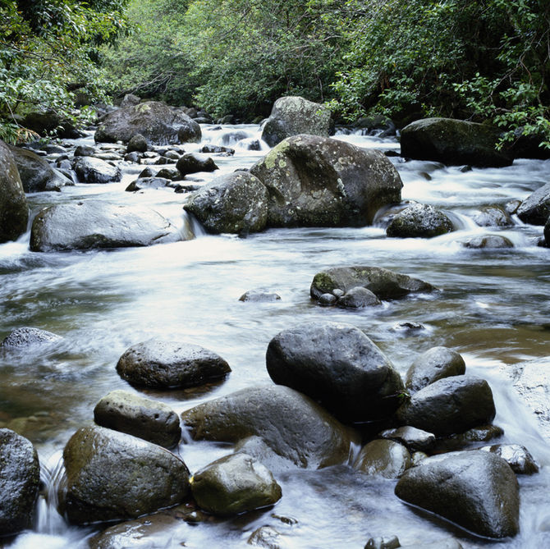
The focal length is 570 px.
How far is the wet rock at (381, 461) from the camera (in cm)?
278.3
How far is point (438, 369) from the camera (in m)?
3.38
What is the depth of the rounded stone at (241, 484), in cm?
244.9
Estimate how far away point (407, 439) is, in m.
2.88
